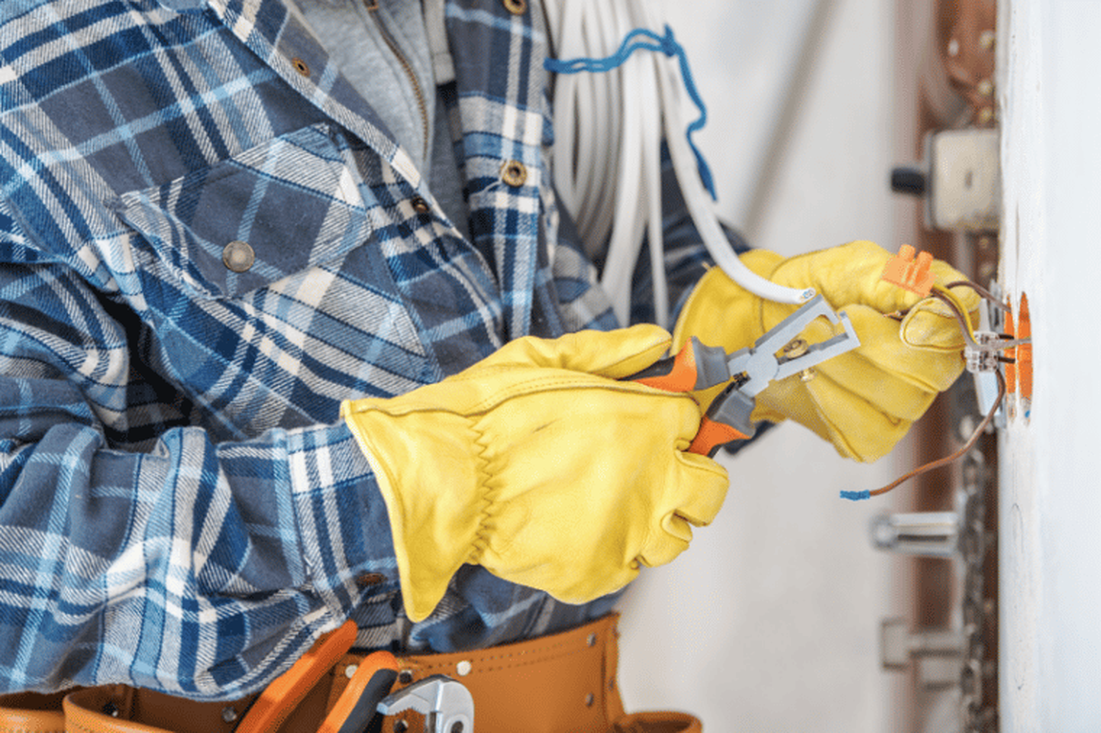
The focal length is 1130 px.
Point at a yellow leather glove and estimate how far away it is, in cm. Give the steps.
Position in the image: (539, 468)
Endpoints: (380, 486), (719, 465)
Size in the image = sqrt((719 - 380)**2 + (486 - 465)**2) = 340 px
Real size ~ 19.4 cm
Depth = focal length * real size / size in the image = 1130 * 19.4 / 340 = 64.5 cm
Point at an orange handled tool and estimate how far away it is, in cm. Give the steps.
Position in the image: (746, 371)
Endpoints: (633, 380), (848, 319)
Size in the image = sqrt((848 - 633)**2 + (380 - 319)**2) = 223 px
Real size ~ 13.0 cm
Depth = focal length * real size / size in the image = 1130 * 13.0 / 223 = 65.9 cm
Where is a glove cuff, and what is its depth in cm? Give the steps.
Position in the image: (419, 507)
Endpoints: (384, 400), (442, 597)
Size in the image = sqrt((442 - 384)**2 + (597 - 400)**2) = 205 px
Real size ~ 11.4 cm
Depth = focal length * real size / size in the image = 1130 * 11.4 / 205 = 62.8 cm
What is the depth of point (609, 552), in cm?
66.5
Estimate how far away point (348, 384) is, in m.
0.754
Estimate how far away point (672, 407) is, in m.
0.658
